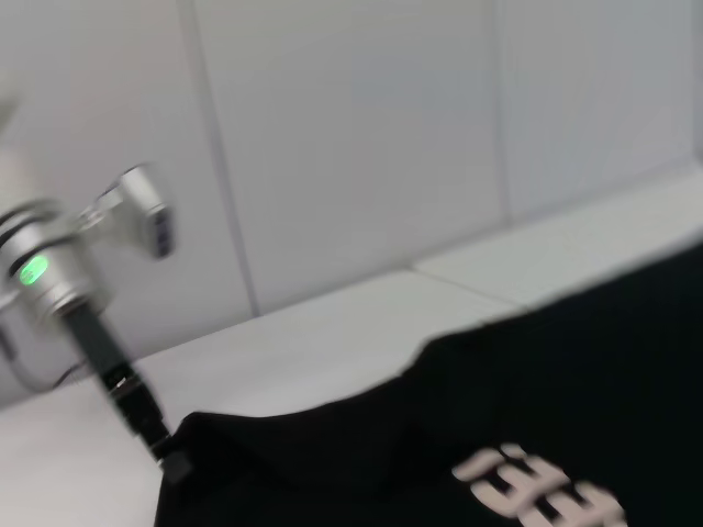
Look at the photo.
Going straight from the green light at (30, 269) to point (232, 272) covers 35.5 cm.
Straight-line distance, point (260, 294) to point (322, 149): 19.9 cm.
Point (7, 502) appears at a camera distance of 53.9 cm.
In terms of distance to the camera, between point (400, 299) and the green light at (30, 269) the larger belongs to point (400, 299).
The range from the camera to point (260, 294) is 84.4 cm.
